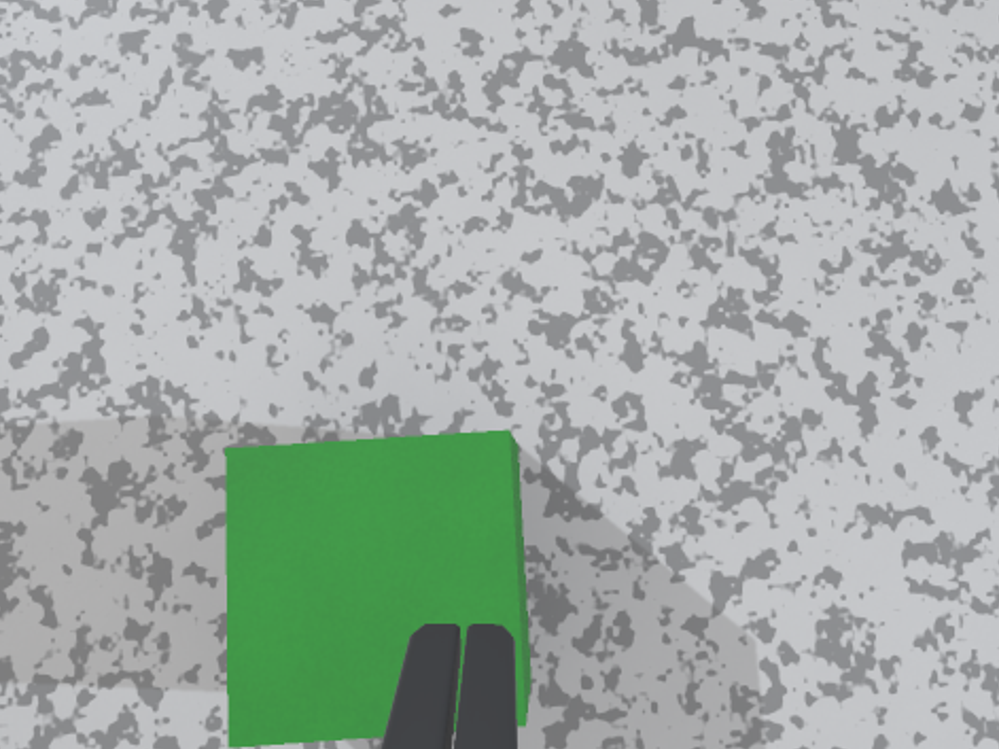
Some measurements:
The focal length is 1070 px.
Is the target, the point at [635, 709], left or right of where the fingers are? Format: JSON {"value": "right"}
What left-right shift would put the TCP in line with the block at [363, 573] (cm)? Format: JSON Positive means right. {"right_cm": -1.9}
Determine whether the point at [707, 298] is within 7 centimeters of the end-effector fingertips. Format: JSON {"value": false}
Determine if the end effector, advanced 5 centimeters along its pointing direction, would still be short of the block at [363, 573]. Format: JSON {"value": false}
